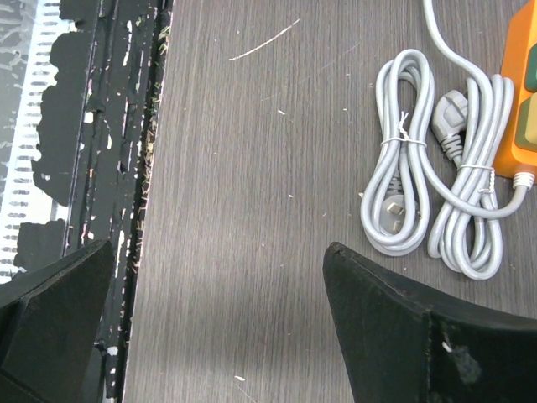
If the gripper's shell got scuffed by the orange power strip, which side, right or left in the camera's view, would the scuff most likely be on?
Answer: Right
If the gripper's shell got scuffed by the orange power strip, which side, right or left in the camera's view, would the scuff most likely be on?
Answer: Right
